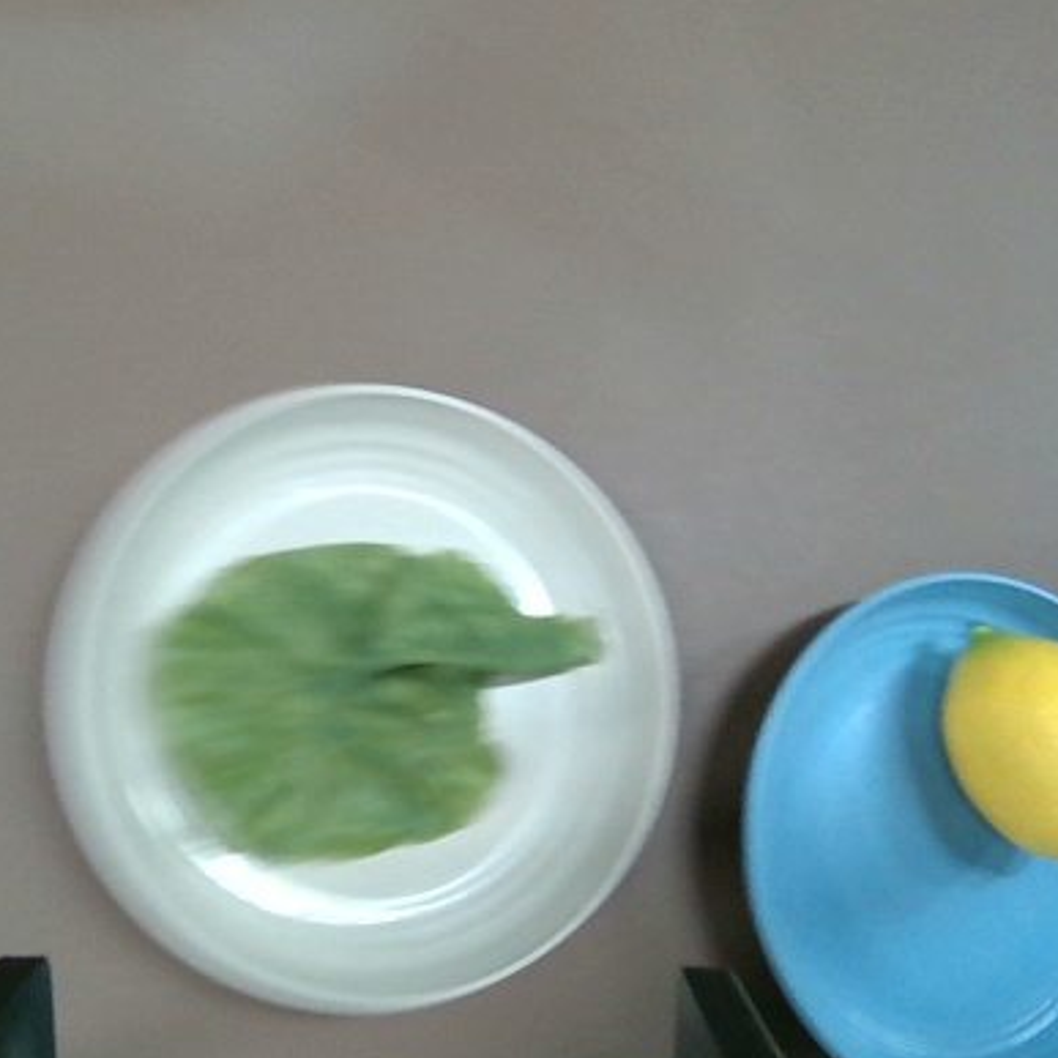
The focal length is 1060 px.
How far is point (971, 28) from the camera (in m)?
0.472
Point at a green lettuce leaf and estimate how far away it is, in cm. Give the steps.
Location: (318, 684)
Edge pixels: (375, 545), (375, 851)
Span in the image = 851 − 545 = 306 px
True span ≈ 10.1 cm
Distance = focal length × true span / span in the image = 1060 × 10.1 / 306 = 35.0 cm
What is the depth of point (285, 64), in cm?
38.7
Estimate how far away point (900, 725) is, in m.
0.407
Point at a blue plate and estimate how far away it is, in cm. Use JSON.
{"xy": [985, 980], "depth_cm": 39.8}
